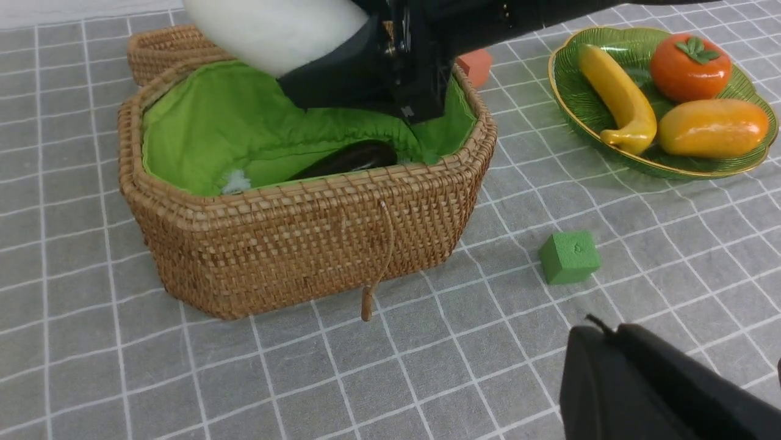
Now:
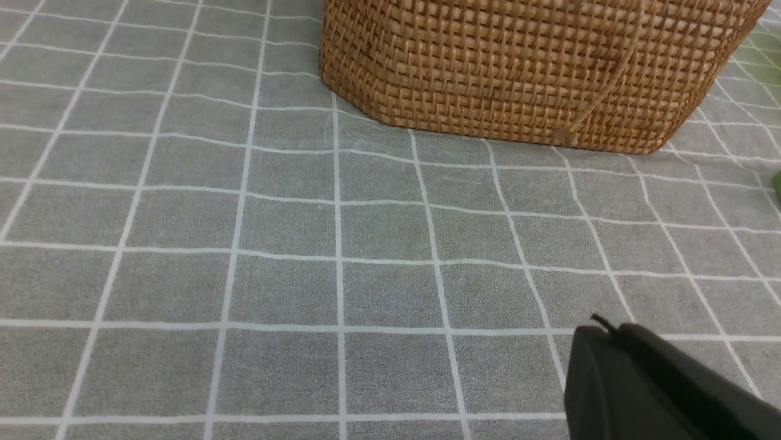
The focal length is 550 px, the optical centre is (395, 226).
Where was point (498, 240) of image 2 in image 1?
[333, 408]
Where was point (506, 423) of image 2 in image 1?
out of view
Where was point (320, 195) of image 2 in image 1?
[190, 421]
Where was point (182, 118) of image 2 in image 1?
[65, 390]
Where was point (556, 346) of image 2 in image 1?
out of view
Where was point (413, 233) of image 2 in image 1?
[268, 429]
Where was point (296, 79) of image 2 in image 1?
[148, 299]
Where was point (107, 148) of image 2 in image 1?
out of view
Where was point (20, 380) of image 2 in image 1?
out of view
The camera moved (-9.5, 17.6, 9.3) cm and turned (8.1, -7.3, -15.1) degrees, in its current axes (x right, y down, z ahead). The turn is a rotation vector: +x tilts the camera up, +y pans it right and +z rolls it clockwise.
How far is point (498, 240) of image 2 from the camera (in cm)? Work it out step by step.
Match in image 1: (333, 408)
Lens distortion: small
Without the rotation = (333, 408) rotated by (-8.1, 7.3, 15.1) degrees = (343, 481)
Disparity in y = 481 − 240 = 241 px
Pixels from centre = 481 − 226 = 255 px
Depth = (focal length × move down − pixels from centre × move ahead) / disparity = (550 × 17.6 − 255 × 9.3) / 241 = (9680 − 2371.5) / 241 = 7308.5 / 241 = 30.3 cm
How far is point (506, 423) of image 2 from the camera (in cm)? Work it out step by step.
Match in image 1: out of view, so can't triangulate
Depth ≈ 22.7 cm
